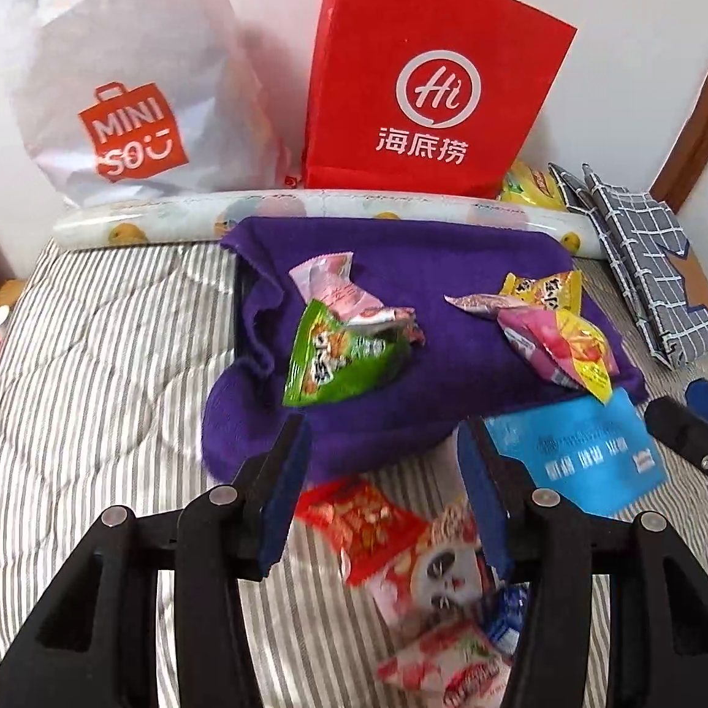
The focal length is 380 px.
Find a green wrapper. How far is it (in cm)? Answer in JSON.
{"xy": [338, 363], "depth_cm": 22.9}
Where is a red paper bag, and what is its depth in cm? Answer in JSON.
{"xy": [433, 73], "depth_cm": 29.1}
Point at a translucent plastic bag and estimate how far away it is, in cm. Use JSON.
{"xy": [137, 89], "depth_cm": 20.3}
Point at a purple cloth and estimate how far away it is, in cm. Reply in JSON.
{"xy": [467, 371], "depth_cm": 29.4}
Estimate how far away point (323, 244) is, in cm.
32.8
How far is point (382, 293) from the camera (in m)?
0.327
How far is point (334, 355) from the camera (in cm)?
22.9
